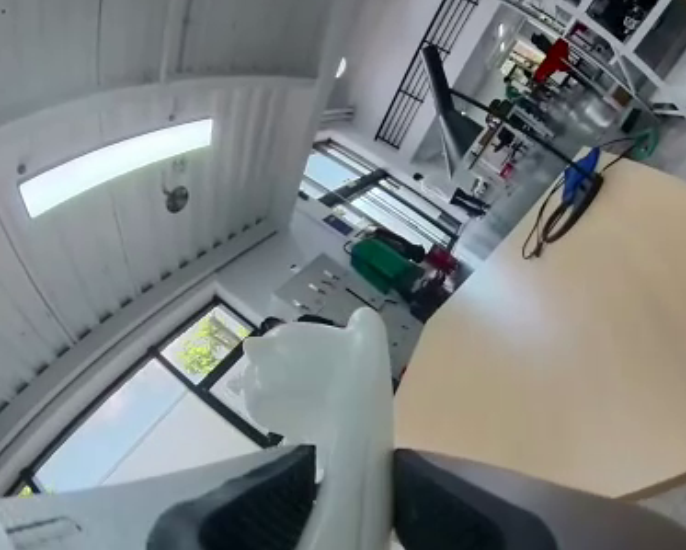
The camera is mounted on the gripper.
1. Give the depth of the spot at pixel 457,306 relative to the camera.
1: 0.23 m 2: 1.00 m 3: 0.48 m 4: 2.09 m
2: 1.00 m
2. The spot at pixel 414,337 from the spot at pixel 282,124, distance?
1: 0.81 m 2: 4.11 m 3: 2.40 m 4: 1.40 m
3: 2.40 m
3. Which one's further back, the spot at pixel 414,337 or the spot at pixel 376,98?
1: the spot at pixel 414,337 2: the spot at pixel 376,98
2: the spot at pixel 376,98
